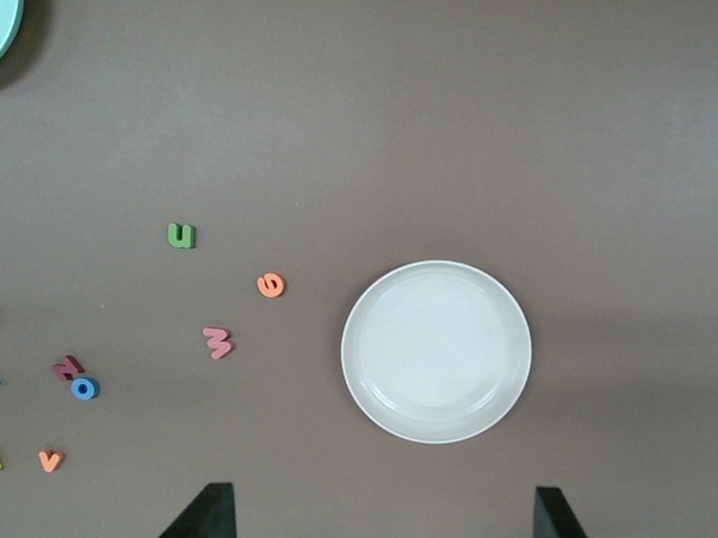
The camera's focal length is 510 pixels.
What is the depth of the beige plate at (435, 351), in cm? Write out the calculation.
Real size ~ 19.9 cm
Edges: (341, 352), (531, 352)
Size in pixels = 531 - 341 = 190 px
Depth = focal length * real size / size in pixels = 510 * 19.9 / 190 = 53.4 cm
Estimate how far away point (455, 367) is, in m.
0.555
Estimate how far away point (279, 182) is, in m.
0.519
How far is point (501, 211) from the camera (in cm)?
52.5
